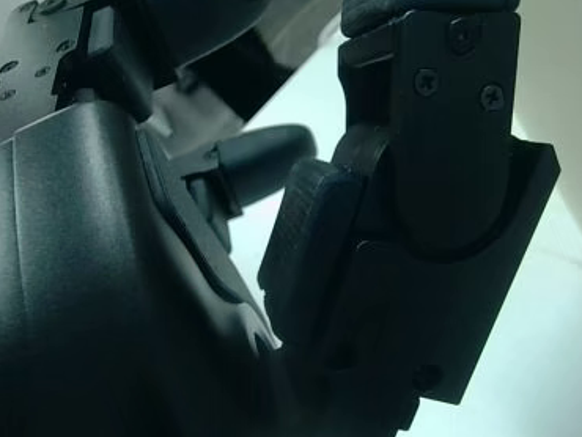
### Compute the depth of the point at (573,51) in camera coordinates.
87 millimeters

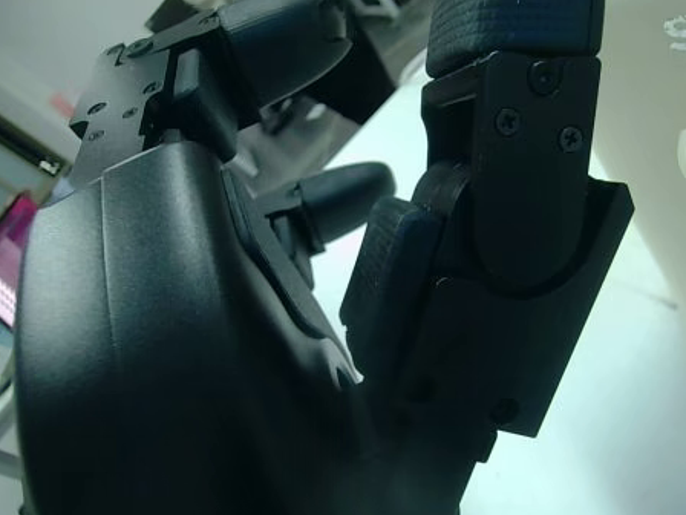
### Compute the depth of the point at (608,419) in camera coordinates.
161 millimeters

